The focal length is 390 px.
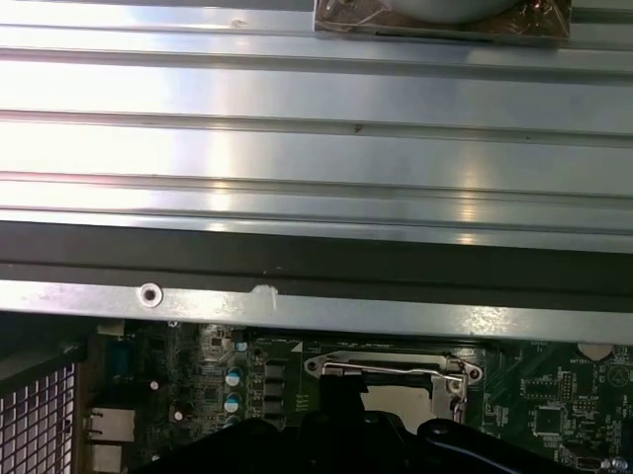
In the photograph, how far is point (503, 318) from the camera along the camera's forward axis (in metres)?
0.08

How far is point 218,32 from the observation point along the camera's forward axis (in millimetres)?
252

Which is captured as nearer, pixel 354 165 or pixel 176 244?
pixel 176 244

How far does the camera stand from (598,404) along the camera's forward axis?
0.23m

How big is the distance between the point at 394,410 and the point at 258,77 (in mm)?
221

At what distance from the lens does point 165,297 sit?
0.08 m

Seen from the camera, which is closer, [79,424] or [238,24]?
[79,424]

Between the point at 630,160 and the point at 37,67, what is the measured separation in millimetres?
388

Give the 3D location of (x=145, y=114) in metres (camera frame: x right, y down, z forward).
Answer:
(-0.109, -0.083, 0.251)

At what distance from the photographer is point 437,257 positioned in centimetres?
7.7

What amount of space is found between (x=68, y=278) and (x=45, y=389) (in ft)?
0.43

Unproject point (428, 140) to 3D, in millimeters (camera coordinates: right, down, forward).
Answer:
(74, -67, 256)

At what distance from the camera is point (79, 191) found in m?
0.25

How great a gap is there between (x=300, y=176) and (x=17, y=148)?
0.18m

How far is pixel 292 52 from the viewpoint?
0.25 meters

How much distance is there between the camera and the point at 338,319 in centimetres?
7.9

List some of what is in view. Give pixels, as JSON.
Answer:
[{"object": "thin wire retention lever", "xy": [397, 369]}]

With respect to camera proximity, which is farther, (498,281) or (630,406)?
(630,406)
